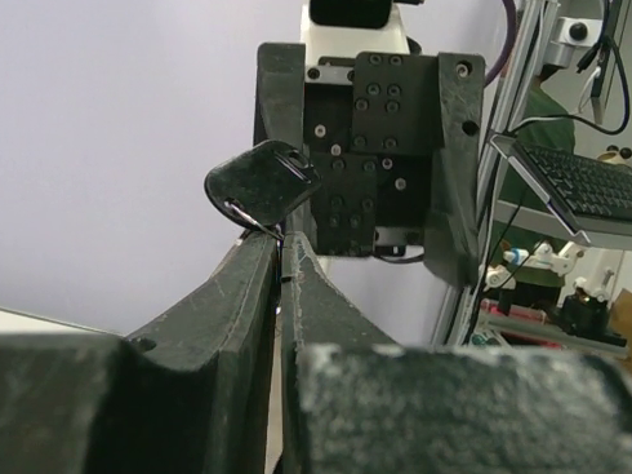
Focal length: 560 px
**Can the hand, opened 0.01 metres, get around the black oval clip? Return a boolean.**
False

